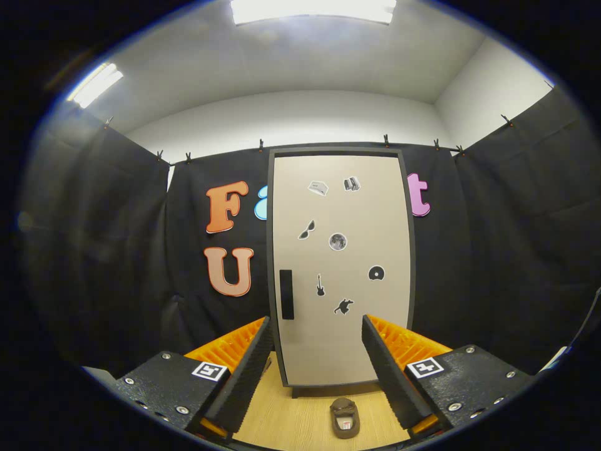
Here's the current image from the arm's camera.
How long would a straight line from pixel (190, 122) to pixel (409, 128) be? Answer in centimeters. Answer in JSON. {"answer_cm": 215.0}
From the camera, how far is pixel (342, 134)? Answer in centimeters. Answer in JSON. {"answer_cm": 146.0}
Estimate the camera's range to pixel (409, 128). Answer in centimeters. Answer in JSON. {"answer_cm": 142.0}
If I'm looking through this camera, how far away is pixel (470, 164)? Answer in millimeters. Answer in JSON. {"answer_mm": 898}
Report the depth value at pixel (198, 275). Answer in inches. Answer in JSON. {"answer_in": 41.0}
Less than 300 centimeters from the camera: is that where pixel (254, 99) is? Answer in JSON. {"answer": true}
